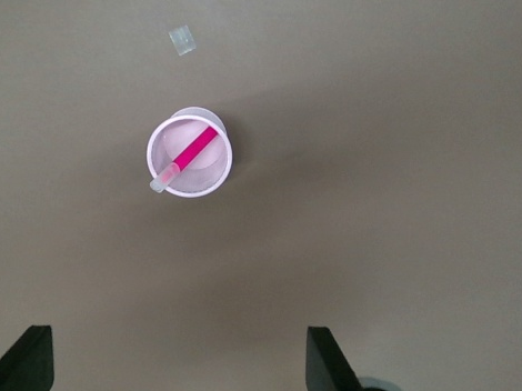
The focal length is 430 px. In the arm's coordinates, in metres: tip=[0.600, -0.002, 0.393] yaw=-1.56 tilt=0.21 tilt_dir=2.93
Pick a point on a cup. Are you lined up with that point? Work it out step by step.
Cup: pixel (224, 166)
Where the gripper would land: (213, 139)
Gap right in the image ≈ 0.014 m
Gap up in the image ≈ -0.020 m
Image right, in the arm's axes = (cos(yaw), sin(yaw)) = (cos(-1.56), sin(-1.56)) = (0.011, -1.000)
Image up, in the arm's axes = (-sin(yaw), cos(yaw)) = (1.000, 0.011)
Move = gap right × image right + gap up × image up = 0.014 × (0.011, -1.000) + (-0.020) × (1.000, 0.011) = (-0.020, -0.014) m
Goal = tip + move = (0.600, -0.002) + (-0.020, -0.014) = (0.580, -0.016) m
Length of the move = √((-0.020)² + (-0.014)²) = 0.024 m
Lined up (within 0.02 m)? 0.024 ≥ 0.02, so no
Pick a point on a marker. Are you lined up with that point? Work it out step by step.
Marker: pixel (197, 150)
Where the gripper would land: (213, 139)
Gap right in the image ≈ -0.017 m
Gap up in the image ≈ -0.008 m
Image right, in the arm's axes = (cos(yaw), sin(yaw)) = (cos(-1.56), sin(-1.56)) = (0.011, -1.000)
Image up, in the arm's axes = (-sin(yaw), cos(yaw)) = (1.000, 0.011)
Move = gap right × image right + gap up × image up = -0.017 × (0.011, -1.000) + (-0.008) × (1.000, 0.011) = (-0.008, 0.017) m
Goal = tip + move = (0.600, -0.002) + (-0.008, 0.017) = (0.592, 0.015) m
Length of the move = √((-0.008)² + 0.017²) = 0.019 m
Lined up (within 0.02 m)? 0.019 < 0.02, so yes
